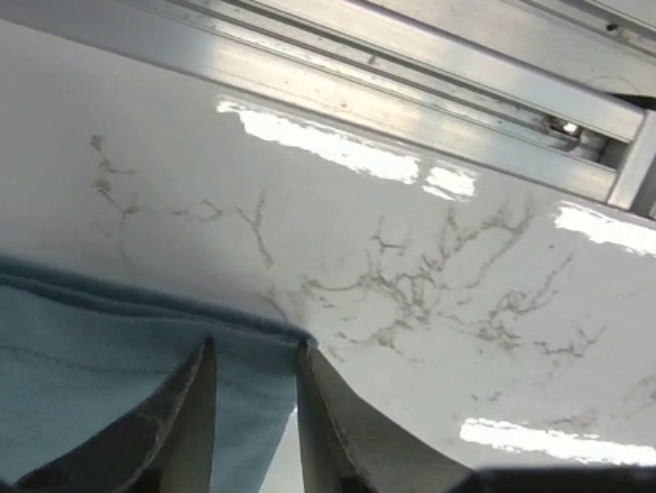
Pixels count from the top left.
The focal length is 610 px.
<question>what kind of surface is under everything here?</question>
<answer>glossy white, marble-look with grey-brown veins</answer>
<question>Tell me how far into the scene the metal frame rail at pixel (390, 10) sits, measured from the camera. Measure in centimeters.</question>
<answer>15.5</answer>
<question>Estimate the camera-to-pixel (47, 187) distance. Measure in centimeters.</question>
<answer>13.3</answer>
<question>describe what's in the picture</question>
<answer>A two-fingered gripper is at the edge of a folded blue cloth on a shiny veined surface, with an aluminium rail running along the top.</answer>
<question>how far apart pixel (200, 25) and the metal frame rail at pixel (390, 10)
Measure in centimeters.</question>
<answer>4.7</answer>
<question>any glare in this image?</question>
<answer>yes, bright reflections on the glossy surface</answer>
